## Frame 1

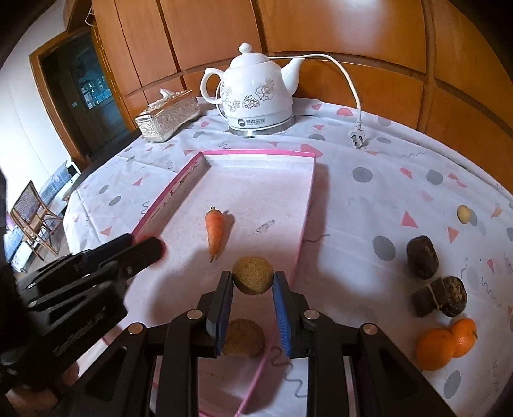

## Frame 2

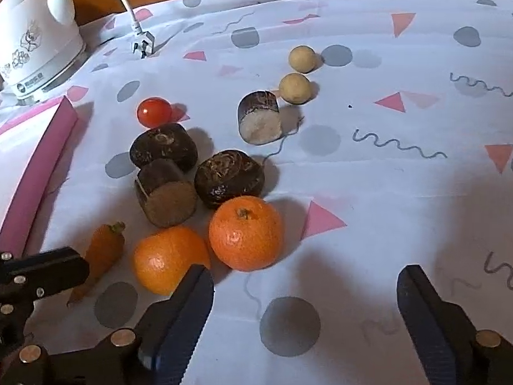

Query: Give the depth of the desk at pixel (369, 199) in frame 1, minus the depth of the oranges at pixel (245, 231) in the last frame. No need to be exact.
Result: 2 inches
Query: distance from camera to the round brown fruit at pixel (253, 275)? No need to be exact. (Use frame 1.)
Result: 4 inches
